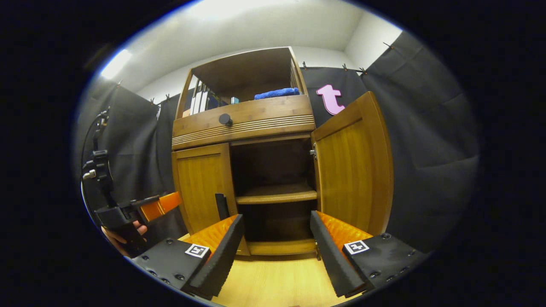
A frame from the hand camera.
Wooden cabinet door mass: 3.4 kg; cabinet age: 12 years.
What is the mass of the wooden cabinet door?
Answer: 3.4 kg
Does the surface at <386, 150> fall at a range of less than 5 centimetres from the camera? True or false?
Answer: False
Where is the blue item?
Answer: in the cabinet's top compartment
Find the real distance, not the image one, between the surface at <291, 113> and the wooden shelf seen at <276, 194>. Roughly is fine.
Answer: About 32 centimetres apart.
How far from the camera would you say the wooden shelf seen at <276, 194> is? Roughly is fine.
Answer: 48 centimetres, roughly.
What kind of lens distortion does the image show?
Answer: fisheye distortion
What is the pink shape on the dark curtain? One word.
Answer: letter
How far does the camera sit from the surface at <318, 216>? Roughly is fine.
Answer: Roughly 13 centimetres.
